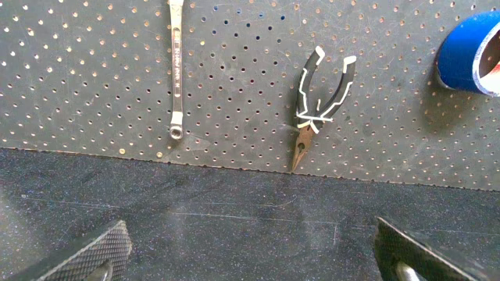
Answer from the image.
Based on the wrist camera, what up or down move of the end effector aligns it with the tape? up: 3.6 cm
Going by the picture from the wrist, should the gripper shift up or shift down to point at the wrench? up
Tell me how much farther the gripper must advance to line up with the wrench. 23.9 cm
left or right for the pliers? right
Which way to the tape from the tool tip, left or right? right
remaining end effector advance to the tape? 23.7 cm
